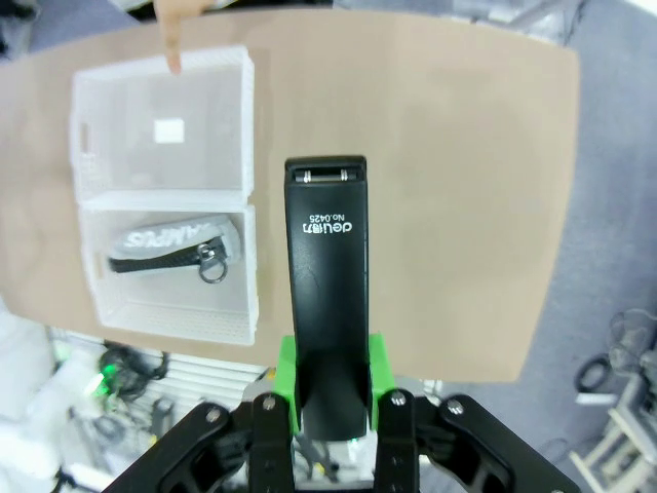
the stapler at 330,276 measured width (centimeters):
2.5
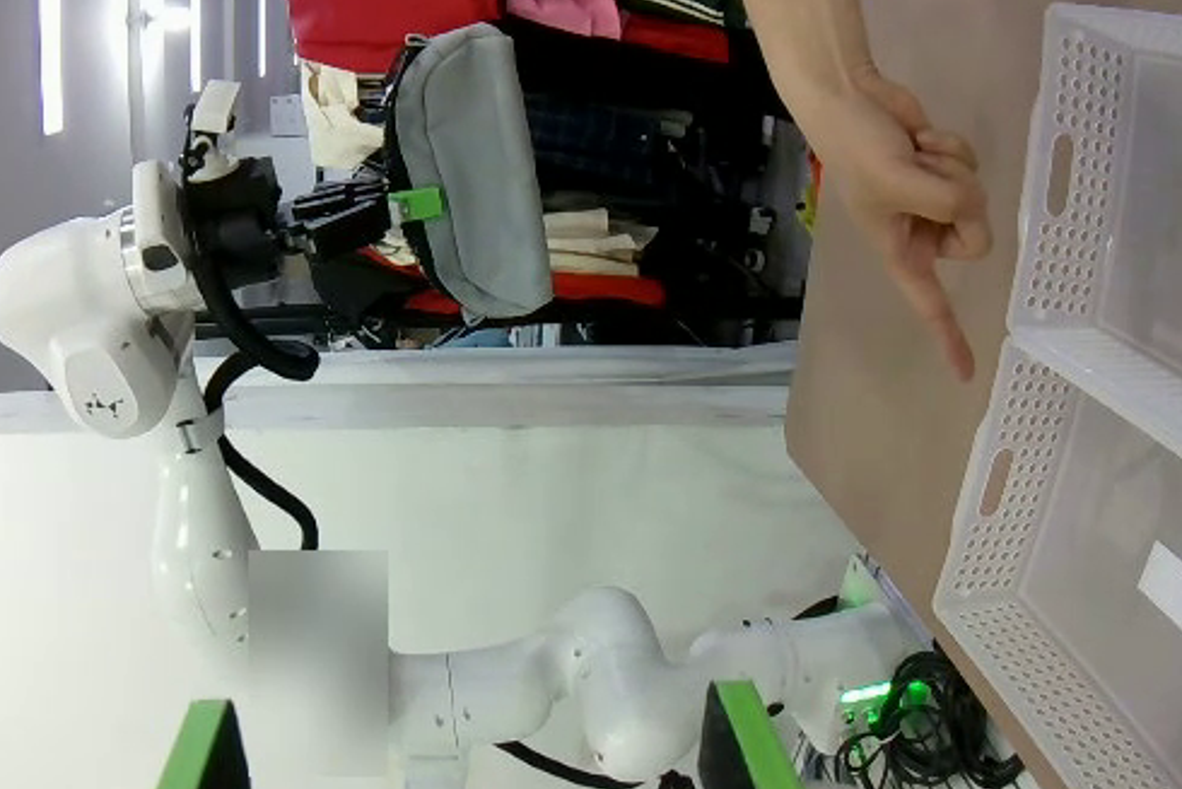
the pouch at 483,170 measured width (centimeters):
8.7
